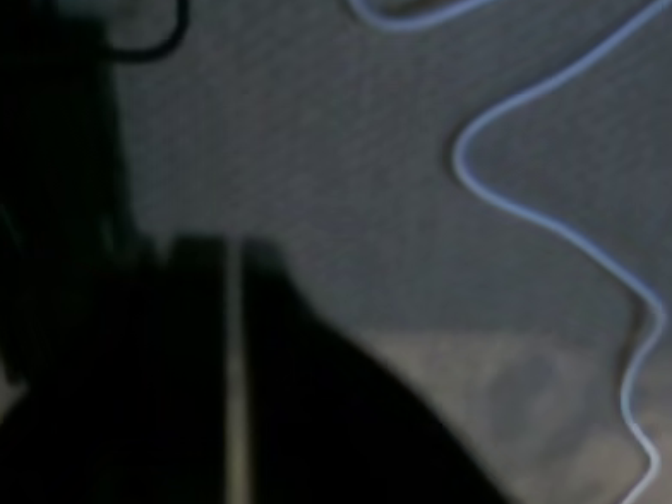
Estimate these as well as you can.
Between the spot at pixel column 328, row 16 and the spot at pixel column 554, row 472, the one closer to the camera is the spot at pixel column 328, row 16.
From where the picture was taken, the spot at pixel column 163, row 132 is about 23.7 inches away.
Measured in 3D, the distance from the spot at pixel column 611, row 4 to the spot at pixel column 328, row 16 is 6.6 inches.
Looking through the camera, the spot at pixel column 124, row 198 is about 24.3 inches away.
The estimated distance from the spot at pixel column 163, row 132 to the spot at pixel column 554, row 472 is 17.9 inches.
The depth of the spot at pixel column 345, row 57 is 23.4 inches.
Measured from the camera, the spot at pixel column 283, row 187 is 25.0 inches away.
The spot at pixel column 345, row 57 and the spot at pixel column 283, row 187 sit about 3.7 inches from each other.
